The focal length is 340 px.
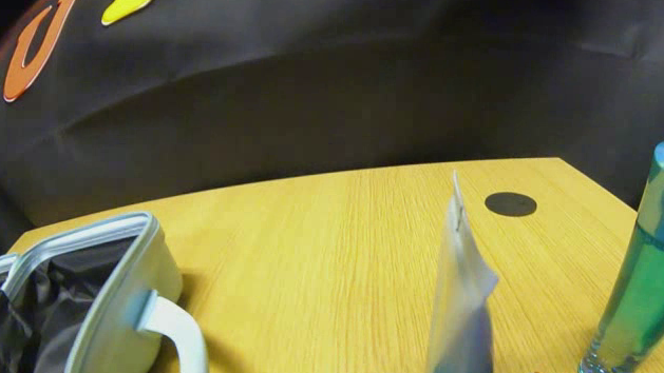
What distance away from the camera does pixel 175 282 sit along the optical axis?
9.51 inches

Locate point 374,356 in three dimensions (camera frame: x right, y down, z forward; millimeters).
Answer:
(17, 104, 161)

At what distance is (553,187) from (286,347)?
1.031 feet

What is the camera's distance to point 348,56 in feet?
1.207

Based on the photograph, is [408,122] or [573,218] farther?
[408,122]

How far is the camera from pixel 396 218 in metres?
0.295

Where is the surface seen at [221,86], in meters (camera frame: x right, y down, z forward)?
(-0.151, -0.143, 0.394)

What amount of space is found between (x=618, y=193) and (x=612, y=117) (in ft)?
0.466

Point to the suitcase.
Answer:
(105, 332)

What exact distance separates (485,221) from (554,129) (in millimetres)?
233

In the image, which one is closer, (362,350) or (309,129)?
(362,350)

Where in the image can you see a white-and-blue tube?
[460, 332]

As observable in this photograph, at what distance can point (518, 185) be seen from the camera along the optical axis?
314 millimetres

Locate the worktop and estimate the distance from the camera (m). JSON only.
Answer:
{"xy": [316, 258], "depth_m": 0.264}

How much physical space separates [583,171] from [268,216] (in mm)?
428

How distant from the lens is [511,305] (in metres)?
0.169

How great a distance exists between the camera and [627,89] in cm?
31.1

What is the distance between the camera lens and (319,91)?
0.390 m

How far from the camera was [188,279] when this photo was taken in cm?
27.6
